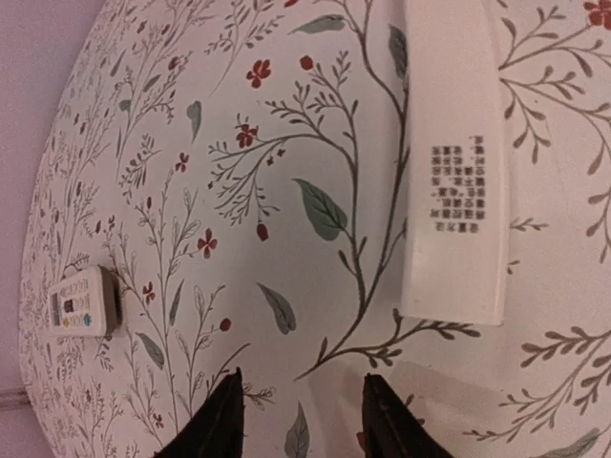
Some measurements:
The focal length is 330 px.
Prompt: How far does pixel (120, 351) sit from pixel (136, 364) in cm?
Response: approximately 2.3 cm

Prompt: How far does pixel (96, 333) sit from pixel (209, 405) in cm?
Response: approximately 16.2 cm

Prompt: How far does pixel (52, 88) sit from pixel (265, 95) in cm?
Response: approximately 45.0 cm

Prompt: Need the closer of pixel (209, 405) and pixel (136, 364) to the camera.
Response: pixel (209, 405)

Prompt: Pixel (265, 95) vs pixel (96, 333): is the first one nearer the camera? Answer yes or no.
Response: yes

